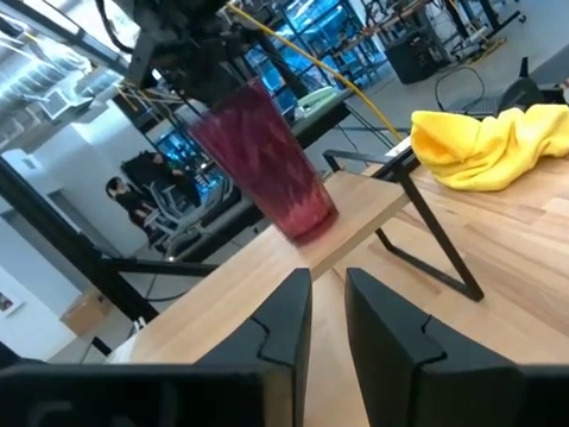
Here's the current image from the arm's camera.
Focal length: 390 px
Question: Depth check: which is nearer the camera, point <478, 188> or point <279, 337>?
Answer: Point <279, 337>.

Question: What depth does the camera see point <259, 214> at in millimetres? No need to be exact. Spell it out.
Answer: One thousand two hundred twenty-four millimetres.

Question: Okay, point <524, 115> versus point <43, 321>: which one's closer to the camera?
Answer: Point <524, 115>.

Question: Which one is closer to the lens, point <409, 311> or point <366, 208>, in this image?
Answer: Point <409, 311>.

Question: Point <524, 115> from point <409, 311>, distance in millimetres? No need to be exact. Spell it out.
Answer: Six hundred nineteen millimetres.

